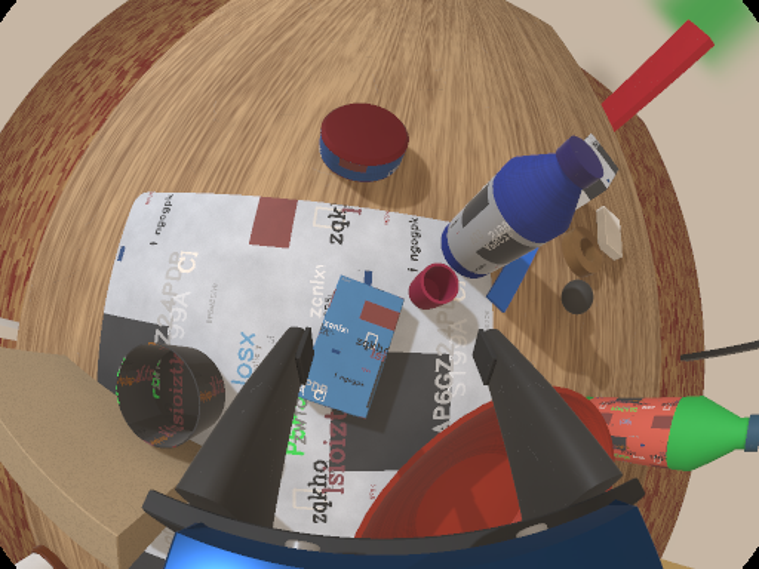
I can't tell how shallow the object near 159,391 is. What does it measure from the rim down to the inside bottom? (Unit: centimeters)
5.1
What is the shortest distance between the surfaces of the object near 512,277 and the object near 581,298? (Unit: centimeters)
4.9
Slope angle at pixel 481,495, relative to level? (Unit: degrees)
0
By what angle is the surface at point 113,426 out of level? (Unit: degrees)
90
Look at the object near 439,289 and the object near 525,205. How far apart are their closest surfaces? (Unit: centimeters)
2.1
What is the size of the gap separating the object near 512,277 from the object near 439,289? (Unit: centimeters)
4.7
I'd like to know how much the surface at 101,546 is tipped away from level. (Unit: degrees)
0
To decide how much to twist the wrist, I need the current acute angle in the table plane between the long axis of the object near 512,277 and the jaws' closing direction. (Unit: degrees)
52
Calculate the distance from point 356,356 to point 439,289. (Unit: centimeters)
9.5
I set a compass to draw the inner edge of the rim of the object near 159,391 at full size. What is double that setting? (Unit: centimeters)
6.9
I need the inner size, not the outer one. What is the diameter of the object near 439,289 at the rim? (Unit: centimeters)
2.8
